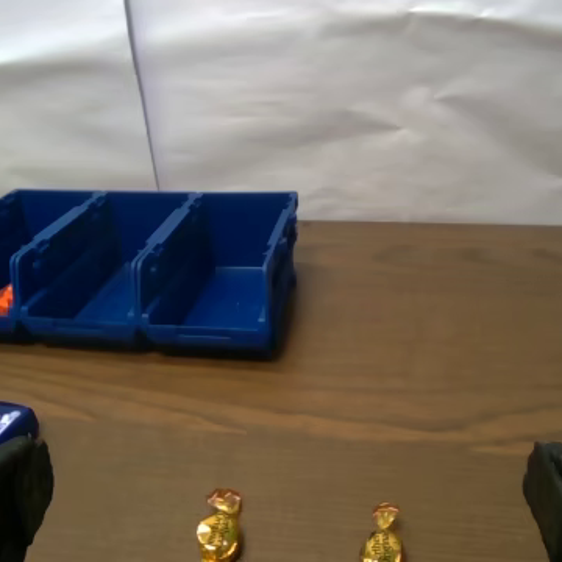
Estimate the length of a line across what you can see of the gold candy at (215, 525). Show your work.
Real size ~ 2.0 cm
Edge pixels: (199, 525), (238, 525)
Size in pixels = 238 - 199 = 39 px
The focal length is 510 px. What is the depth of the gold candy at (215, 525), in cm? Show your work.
Depth = focal length * real size / size in pixels = 510 * 2.0 / 39 = 26.2 cm
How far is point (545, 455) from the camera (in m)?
0.095
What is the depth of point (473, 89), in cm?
51.1
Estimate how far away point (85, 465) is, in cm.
31.2
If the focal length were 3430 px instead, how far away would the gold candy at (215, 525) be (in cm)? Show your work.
Depth = focal length * real size / size in pixels = 3430 * 2.0 / 39 = 175.9 cm
